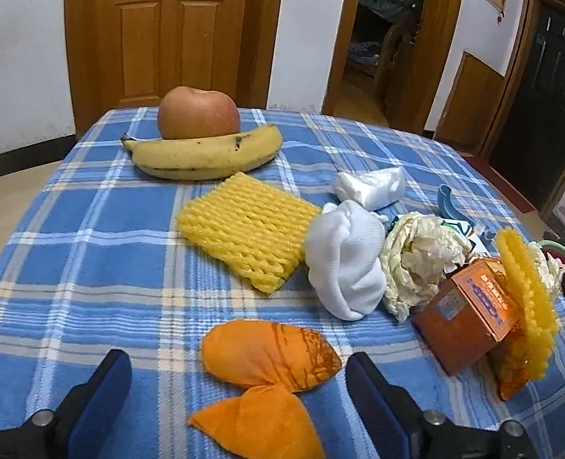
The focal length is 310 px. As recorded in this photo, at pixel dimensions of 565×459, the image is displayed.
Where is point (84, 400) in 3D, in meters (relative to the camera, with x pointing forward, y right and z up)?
(0.063, -0.054, -0.047)

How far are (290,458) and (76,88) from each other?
5.062ft

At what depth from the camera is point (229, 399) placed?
11.2 centimetres

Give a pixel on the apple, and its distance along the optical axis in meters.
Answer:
[198,111], 0.239 meters

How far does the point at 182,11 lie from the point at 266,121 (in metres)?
1.41

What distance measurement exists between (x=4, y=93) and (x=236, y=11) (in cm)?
121.7

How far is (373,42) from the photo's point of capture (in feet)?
11.35

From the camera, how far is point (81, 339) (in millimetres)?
124

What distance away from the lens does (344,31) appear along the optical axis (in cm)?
143.6

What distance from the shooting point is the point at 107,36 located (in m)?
1.16

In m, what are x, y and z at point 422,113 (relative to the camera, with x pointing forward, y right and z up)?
(2.089, 1.088, 0.902)

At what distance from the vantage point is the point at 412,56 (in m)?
1.97

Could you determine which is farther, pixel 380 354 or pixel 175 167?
pixel 175 167

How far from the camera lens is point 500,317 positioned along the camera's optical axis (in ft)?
0.43

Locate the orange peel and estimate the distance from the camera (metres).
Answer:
(269, 355), 0.118 metres

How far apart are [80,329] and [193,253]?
3.22 inches

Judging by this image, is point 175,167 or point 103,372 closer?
point 103,372

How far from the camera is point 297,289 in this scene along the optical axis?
0.582 ft

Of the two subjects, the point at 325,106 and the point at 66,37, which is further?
the point at 325,106
